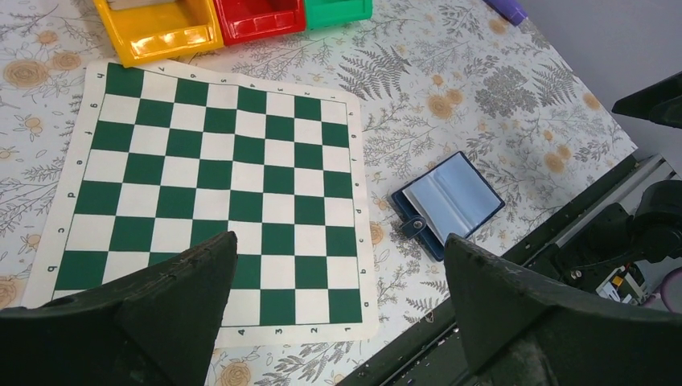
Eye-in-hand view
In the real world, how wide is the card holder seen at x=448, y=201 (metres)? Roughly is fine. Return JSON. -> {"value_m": 0.10}
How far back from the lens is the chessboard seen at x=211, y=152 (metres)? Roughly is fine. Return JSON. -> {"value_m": 0.41}
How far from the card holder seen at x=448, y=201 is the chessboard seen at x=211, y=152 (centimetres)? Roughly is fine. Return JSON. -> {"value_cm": 31}
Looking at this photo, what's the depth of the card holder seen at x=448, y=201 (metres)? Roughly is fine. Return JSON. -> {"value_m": 0.47}
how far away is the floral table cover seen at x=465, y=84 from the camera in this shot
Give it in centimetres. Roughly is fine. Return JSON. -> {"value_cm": 59}
